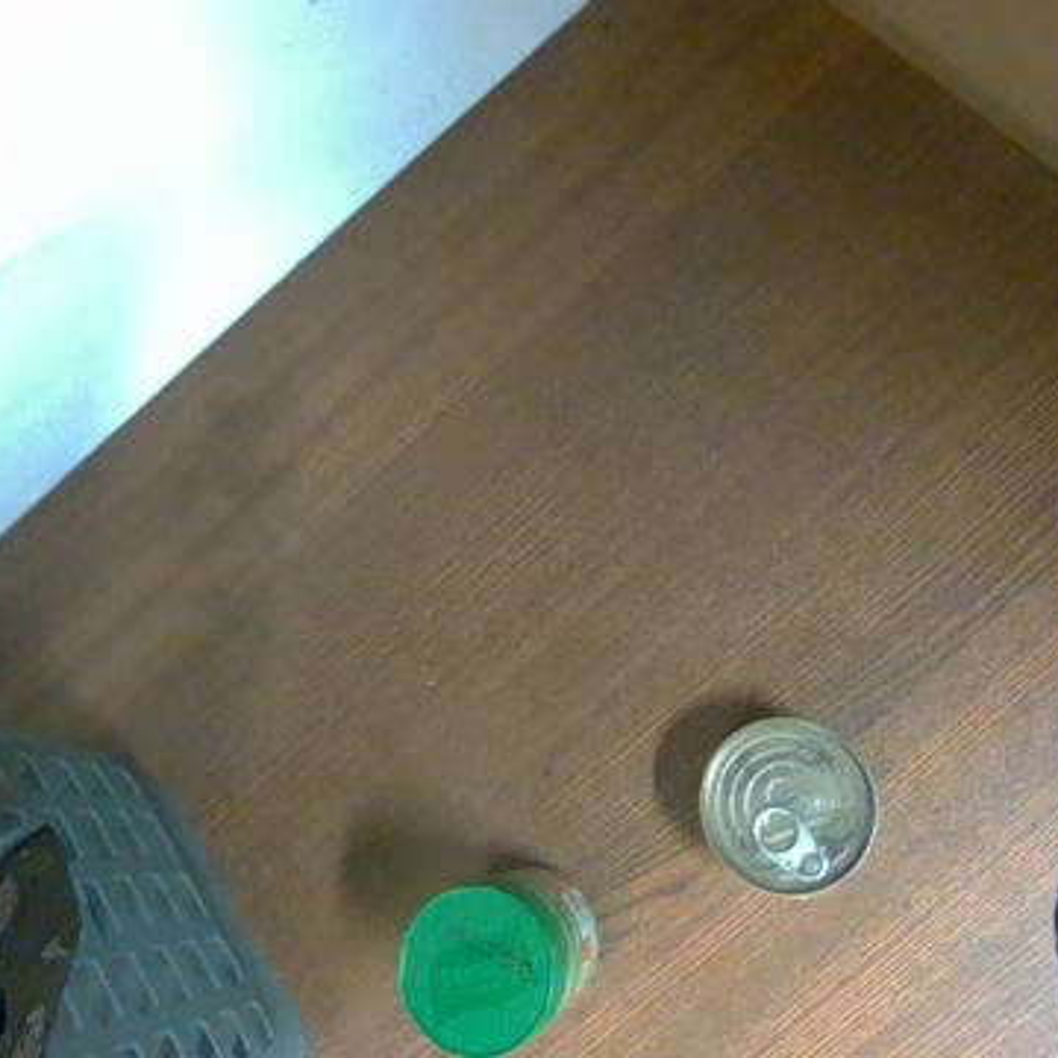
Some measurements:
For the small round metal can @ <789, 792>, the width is 8 cm.
